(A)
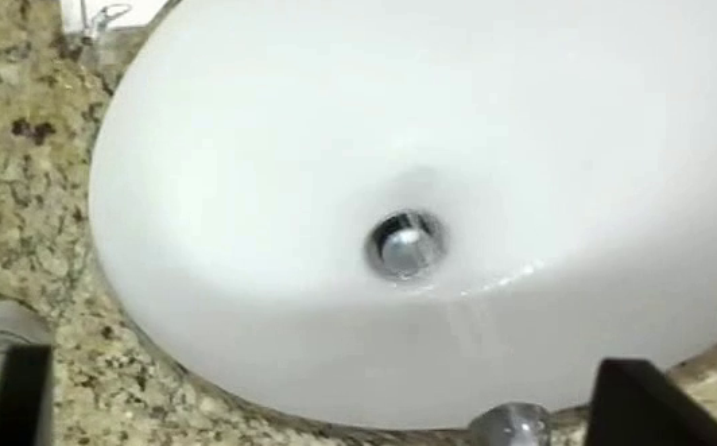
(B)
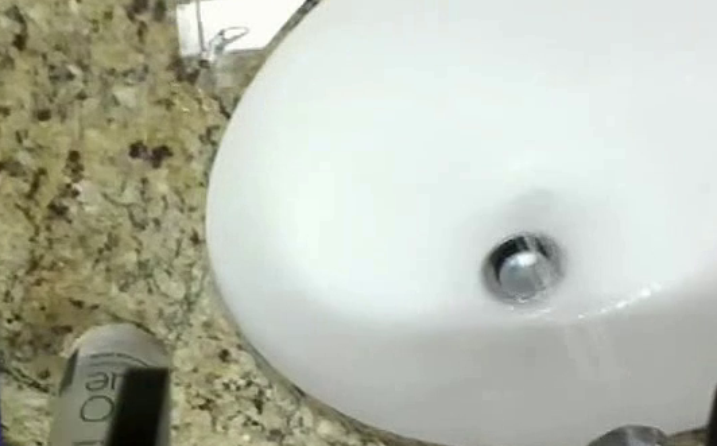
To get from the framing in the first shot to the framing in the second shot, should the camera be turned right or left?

left

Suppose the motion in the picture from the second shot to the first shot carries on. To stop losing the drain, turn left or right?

left

